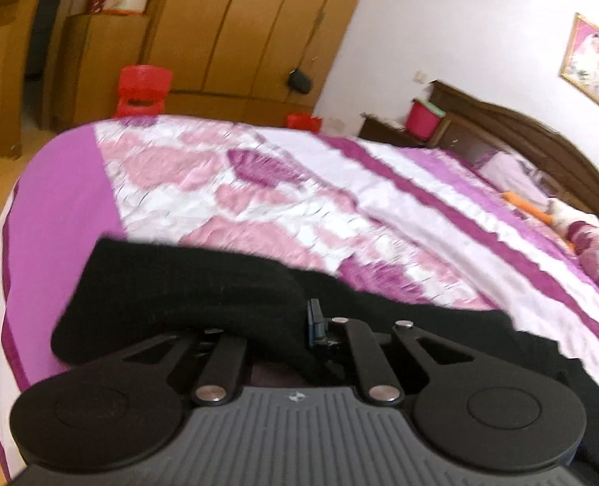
How far from the camera would you say the surface at [339, 172] is?
A: 49.1 cm
B: 9.8 cm
C: 16.8 cm
D: 28.7 cm
A
Estimate how far from the lens the surface at [184, 194] is.
A: 42.8 cm
B: 69.2 cm
C: 16.4 cm
D: 26.5 cm
D
Tell me by how much the surface at [299, 183] is farther from the camera than the surface at [351, 347].
A: 29.7 cm
B: 14.3 cm
A
Say the depth of the surface at [347, 84].
A: 153.7 cm
B: 227.4 cm
B
Which one is deeper in the image, the surface at [256, 129] or the surface at [477, 31]?
A: the surface at [256, 129]
B: the surface at [477, 31]
B
